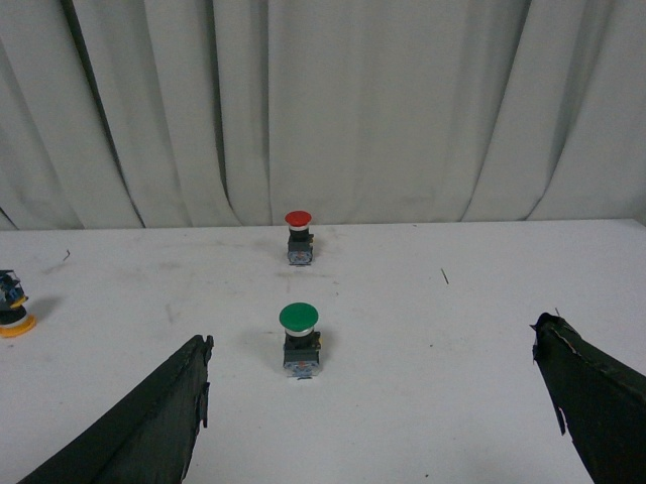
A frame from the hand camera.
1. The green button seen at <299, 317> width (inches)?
1.4 in
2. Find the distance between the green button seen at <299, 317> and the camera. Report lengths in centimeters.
39.4 cm
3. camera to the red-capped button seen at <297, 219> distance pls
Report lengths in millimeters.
576 mm
